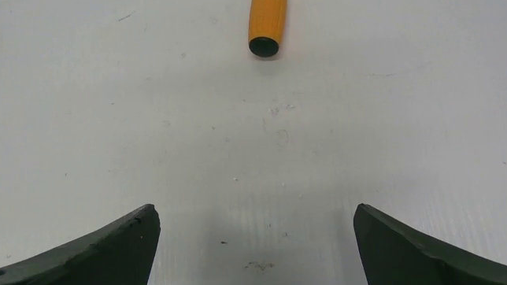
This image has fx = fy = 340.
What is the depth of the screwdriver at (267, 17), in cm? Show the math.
Physical size ≈ 2.1 cm
Endpoints: (249, 15), (285, 19)
Apparent size = √((285 - 249)² + (19 - 15)²) = 36 px
Depth = focal length × physical size / apparent size = 340 × 2.1 / 36 = 19.8 cm
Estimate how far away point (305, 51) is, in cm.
21.7
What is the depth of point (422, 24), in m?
0.209
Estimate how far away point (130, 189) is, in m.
0.213
